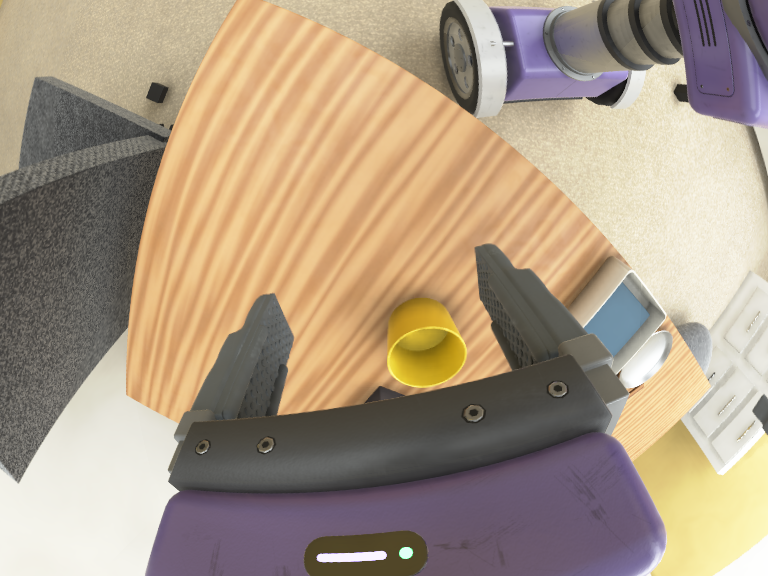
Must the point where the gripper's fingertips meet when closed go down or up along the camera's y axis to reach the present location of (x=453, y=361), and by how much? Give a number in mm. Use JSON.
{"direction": "down", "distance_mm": 85}

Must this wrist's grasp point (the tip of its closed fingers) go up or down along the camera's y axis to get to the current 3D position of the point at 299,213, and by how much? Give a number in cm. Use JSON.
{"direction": "up", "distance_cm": 8.4}

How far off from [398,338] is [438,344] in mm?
101

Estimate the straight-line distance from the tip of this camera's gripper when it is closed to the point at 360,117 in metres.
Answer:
0.224

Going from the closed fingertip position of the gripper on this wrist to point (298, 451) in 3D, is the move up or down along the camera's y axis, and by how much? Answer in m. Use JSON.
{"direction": "down", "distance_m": 0.029}

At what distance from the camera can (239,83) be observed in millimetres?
266

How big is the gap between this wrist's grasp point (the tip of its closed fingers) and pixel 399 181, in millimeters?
210

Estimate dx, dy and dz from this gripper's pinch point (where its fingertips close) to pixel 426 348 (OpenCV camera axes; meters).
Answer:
(0.059, 0.077, 0.273)

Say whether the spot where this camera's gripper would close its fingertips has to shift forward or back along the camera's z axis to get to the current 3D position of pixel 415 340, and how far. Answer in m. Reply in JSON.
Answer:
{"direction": "forward", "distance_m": 0.266}

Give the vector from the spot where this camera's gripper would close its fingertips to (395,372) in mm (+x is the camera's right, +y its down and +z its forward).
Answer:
(16, 95, 219)

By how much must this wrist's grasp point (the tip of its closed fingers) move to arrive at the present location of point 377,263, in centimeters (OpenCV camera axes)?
(-0.5, -3.1, 22.0)

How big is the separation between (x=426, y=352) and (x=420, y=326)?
98 mm

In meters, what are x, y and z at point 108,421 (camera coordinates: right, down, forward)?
(-0.892, 0.432, 0.732)

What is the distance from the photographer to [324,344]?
0.427 metres

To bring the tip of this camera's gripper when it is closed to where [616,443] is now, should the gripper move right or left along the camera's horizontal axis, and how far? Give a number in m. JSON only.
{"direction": "right", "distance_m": 0.043}

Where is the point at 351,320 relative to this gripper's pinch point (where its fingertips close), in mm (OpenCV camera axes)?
(-38, 38, 257)

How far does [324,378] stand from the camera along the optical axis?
0.457m

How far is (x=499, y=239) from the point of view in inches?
14.39

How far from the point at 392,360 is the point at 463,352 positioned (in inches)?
3.30

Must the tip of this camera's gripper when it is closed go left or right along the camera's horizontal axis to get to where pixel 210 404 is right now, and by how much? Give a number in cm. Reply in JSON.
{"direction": "left", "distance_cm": 5.2}
